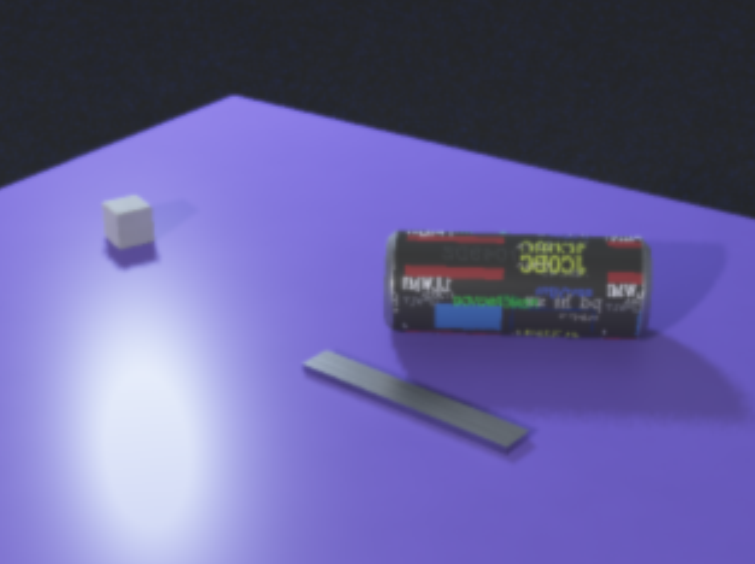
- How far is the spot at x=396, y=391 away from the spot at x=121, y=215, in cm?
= 24
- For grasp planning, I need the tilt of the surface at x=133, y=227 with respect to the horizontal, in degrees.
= 90
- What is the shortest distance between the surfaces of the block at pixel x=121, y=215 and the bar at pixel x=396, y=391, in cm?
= 18
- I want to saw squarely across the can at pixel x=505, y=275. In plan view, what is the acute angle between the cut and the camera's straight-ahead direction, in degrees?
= 5
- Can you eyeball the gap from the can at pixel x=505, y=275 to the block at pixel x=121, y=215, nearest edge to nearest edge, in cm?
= 16
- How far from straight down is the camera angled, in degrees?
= 64
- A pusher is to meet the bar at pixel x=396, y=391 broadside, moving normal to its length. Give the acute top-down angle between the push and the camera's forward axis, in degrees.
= 39
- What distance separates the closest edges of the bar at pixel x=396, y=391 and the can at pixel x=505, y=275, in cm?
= 3
